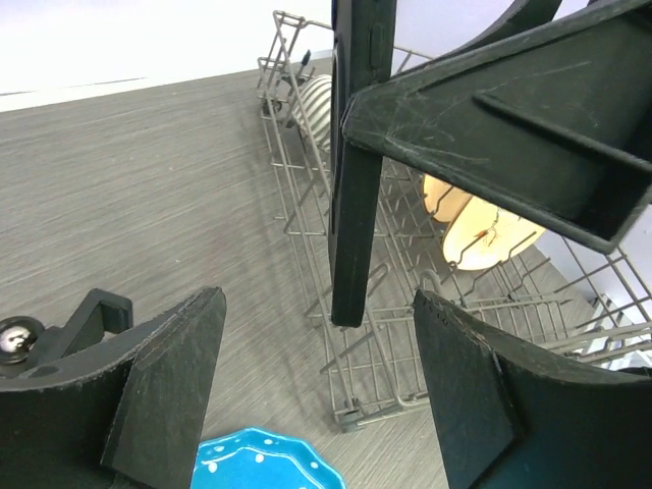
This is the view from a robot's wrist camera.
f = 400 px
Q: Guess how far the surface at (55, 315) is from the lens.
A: 37.5 centimetres
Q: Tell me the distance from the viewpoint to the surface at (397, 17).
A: 82.0 centimetres
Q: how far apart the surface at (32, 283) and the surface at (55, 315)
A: 4.0 centimetres
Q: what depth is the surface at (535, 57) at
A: 10.3 centimetres
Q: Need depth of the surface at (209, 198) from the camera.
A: 51.6 centimetres
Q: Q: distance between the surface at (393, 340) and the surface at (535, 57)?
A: 44.5 centimetres
